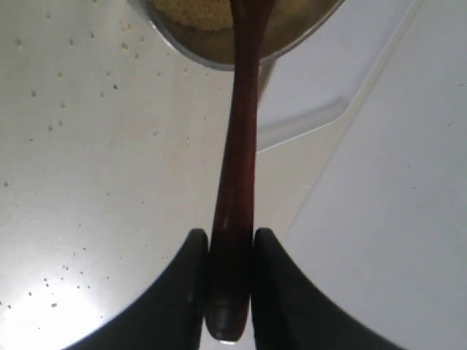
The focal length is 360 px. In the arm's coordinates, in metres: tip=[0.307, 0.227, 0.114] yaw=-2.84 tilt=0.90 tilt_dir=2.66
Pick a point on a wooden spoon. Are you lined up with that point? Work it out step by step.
Wooden spoon: pixel (229, 275)
Going straight down, the gripper lands at: (57, 63)
Gap right in the picture ≈ -0.008 m (measured in the arm's xy plane; from this camera angle, the point appears right of the landing spot)
Gap up in the picture ≈ 0.013 m (measured in the arm's xy plane; from this camera angle, the point appears below the landing spot)
Picture right, in the arm's axes = (cos(yaw), sin(yaw)) = (cos(-2.84), sin(-2.84)) = (-0.955, -0.297)
Picture up, in the arm's axes = (-sin(yaw), cos(yaw)) = (0.297, -0.955)
Move = gap right × picture right + gap up × picture up = -0.008 × (-0.955, -0.297) + 0.013 × (0.297, -0.955) = (0.012, -0.010) m
New position = tip + move = (0.307, 0.227) + (0.012, -0.010) = (0.319, 0.217) m
Distance to move = √(0.012² + (-0.010)²) = 0.016 m
Lined up (within 0.02 m)? 0.016 < 0.02, so yes
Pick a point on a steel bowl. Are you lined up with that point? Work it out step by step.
Steel bowl: pixel (294, 20)
Going straight down, the gripper lands at: (57, 63)
Gap right in the picture ≈ 0.098 m
Gap up in the picture ≈ 0.015 m
Picture right, in the arm's axes = (cos(yaw), sin(yaw)) = (cos(-2.84), sin(-2.84)) = (-0.955, -0.297)
Picture up, in the arm's axes = (-sin(yaw), cos(yaw)) = (0.297, -0.955)
Move = gap right × picture right + gap up × picture up = 0.098 × (-0.955, -0.297) + 0.015 × (0.297, -0.955) = (-0.089, -0.043) m
New position = tip + move = (0.307, 0.227) + (-0.089, -0.043) = (0.218, 0.184) m
Distance to move = √((-0.089)² + (-0.043)²) = 0.099 m
Lined up (within 0.02 m)? 0.099 ≥ 0.02, so no
